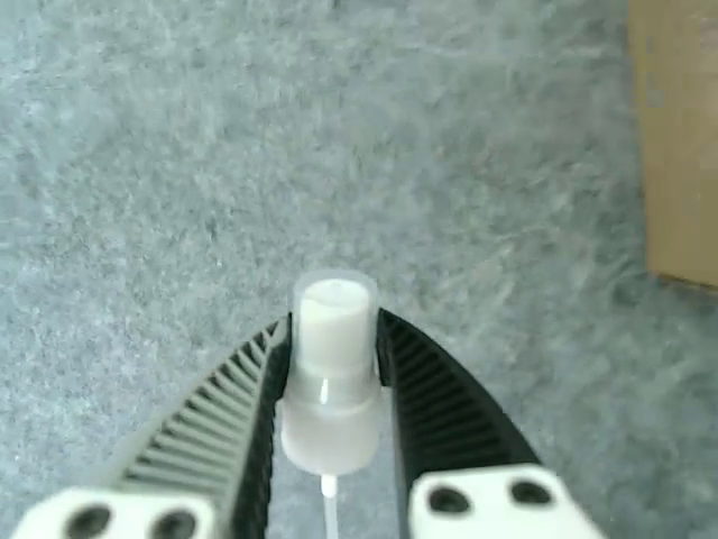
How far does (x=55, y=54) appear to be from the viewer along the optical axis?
0.775 feet

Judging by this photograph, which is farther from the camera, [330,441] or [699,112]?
[699,112]

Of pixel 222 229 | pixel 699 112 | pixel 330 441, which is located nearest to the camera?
pixel 330 441

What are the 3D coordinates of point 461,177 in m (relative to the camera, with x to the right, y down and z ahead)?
(0.046, -0.042, 0.222)

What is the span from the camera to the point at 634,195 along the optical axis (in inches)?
8.48

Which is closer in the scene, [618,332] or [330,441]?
[330,441]

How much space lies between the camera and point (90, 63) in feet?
0.77

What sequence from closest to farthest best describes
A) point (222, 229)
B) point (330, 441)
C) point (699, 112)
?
point (330, 441)
point (699, 112)
point (222, 229)

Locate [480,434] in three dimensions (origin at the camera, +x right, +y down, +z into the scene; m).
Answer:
(0.022, 0.029, 0.092)

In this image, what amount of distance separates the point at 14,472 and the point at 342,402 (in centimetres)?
22.7

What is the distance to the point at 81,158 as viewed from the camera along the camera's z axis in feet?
0.79

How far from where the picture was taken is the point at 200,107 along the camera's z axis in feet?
0.76

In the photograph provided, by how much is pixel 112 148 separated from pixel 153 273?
6.1 centimetres

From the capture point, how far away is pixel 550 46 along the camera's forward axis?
21.4cm

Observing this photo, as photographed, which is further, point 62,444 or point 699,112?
point 62,444

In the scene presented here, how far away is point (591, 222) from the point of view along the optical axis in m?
0.22

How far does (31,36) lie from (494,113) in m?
0.22

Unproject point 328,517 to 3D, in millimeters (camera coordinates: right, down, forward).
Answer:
(-14, 114, 236)

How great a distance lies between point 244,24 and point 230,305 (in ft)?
0.42

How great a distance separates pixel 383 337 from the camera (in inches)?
4.98

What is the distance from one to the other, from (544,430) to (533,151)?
123 millimetres

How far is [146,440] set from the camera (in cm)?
8.9

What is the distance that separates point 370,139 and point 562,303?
0.11m
